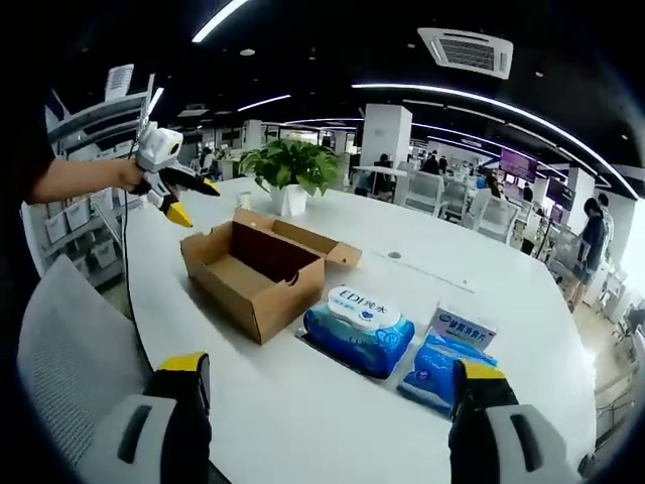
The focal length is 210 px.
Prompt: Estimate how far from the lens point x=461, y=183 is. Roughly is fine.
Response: 2428 millimeters

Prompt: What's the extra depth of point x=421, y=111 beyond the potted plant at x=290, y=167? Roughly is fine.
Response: 3743 millimeters

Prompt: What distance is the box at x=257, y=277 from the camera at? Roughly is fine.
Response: 437 millimeters

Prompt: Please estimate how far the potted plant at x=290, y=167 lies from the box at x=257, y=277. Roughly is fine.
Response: 440 millimeters

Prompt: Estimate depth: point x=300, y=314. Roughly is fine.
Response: 355 millimeters

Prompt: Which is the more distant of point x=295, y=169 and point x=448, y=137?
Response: point x=448, y=137

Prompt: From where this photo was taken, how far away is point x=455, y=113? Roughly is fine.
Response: 3866 millimeters

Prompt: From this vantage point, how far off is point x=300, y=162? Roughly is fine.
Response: 692 millimeters

